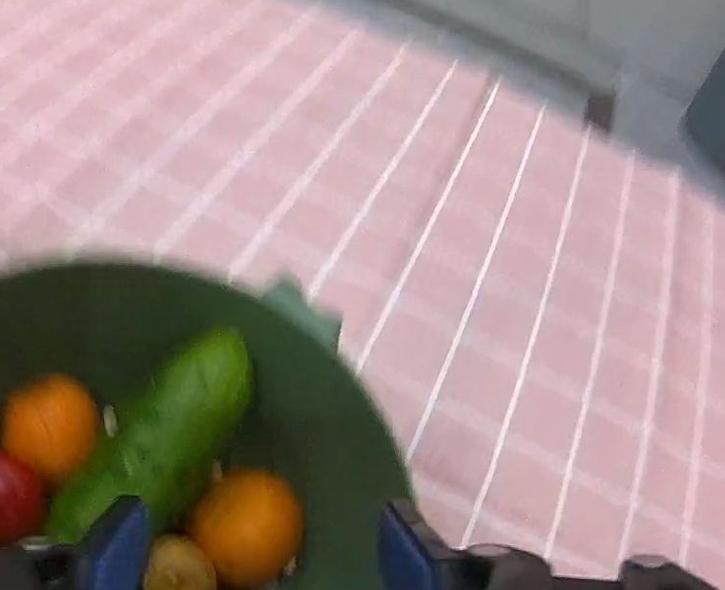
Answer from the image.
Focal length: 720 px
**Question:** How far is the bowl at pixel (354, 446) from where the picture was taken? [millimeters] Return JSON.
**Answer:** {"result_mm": 241}

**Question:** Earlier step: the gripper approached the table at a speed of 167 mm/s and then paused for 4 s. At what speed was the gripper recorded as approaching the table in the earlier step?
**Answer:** 167 mm/s

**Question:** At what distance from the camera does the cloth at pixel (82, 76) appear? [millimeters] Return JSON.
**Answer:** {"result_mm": 429}

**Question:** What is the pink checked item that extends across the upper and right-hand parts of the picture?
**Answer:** A tablecloth

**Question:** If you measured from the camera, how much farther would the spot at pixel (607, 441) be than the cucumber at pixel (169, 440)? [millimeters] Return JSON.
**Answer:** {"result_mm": 123}

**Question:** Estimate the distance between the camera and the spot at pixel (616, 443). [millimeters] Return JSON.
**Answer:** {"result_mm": 358}

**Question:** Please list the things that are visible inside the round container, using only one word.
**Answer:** Produce

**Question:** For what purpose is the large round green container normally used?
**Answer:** Holding or serving food

